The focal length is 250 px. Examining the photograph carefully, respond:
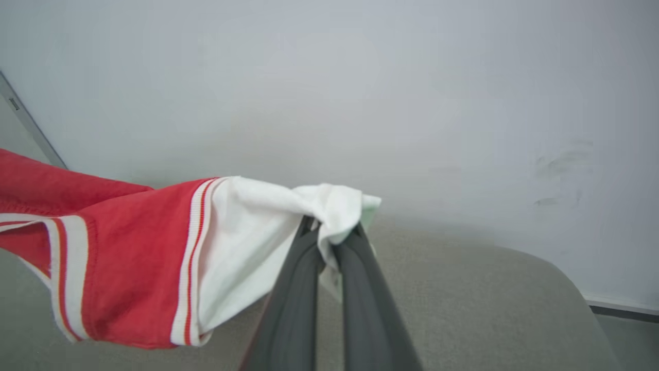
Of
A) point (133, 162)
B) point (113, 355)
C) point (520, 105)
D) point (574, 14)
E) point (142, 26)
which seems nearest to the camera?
point (113, 355)

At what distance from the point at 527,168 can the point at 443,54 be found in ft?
0.928

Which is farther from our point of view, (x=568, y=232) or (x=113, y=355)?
(x=568, y=232)

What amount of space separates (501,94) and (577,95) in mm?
119

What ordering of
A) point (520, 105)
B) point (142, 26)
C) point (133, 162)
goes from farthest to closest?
point (133, 162) → point (142, 26) → point (520, 105)

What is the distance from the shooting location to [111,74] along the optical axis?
1.929 ft

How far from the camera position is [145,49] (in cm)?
53.0

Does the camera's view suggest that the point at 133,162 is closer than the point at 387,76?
No

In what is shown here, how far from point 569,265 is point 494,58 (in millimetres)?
557

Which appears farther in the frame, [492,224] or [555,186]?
[492,224]

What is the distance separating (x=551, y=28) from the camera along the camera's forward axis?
0.358 m

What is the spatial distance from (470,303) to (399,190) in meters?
0.285

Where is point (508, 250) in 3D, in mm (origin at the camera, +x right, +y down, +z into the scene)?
(326, 124, 447)

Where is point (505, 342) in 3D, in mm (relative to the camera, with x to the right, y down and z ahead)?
(228, 207, 313)

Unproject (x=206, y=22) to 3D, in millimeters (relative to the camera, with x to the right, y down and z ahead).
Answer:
(-236, -306, 471)

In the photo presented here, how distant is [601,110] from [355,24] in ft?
1.440

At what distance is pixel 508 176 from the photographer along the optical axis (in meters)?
0.505

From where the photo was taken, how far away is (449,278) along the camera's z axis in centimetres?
38.6

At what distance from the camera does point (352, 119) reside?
1.686ft

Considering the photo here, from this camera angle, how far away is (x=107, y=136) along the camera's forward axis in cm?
71.8

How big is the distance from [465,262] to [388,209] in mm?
239

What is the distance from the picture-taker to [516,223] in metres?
0.564

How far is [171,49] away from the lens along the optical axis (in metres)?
0.517
